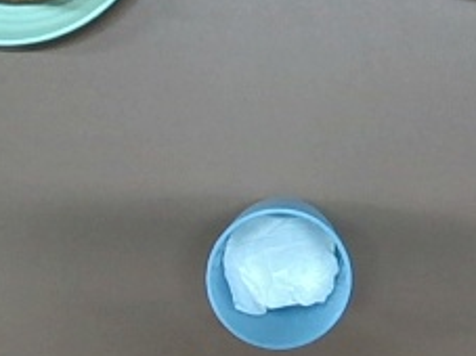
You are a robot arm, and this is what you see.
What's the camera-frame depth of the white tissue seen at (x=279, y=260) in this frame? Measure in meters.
0.484
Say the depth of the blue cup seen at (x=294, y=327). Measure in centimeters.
47.8
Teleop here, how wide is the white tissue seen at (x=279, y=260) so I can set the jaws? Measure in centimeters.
6.4
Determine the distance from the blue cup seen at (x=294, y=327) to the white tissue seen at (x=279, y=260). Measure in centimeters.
4.0
